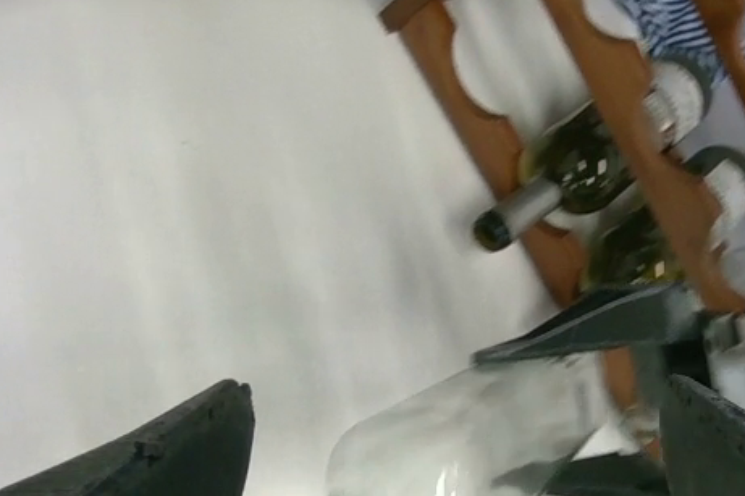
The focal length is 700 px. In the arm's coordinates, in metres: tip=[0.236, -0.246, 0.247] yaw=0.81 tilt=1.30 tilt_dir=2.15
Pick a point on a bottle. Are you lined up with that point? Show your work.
Bottle: pixel (574, 168)
Where the gripper would land if lowered straight down: (129, 481)
Gap right in the image ≈ 0.263 m
Gap up in the image ≈ 0.235 m
Image right, in the arm's axes = (cos(yaw), sin(yaw)) = (cos(0.81), sin(0.81)) = (0.689, 0.724)
Image up, in the arm's axes = (-sin(yaw), cos(yaw)) = (-0.724, 0.689)
Move = gap right × image right + gap up × image up = 0.263 × (0.689, 0.724) + 0.235 × (-0.724, 0.689) = (0.011, 0.352) m
Target = tip + move = (0.236, -0.246) + (0.011, 0.352) = (0.247, 0.106) m
Distance to move = √(0.011² + 0.352²) = 0.352 m
Lined up (within 0.02 m)? 0.352 ≥ 0.02, so no
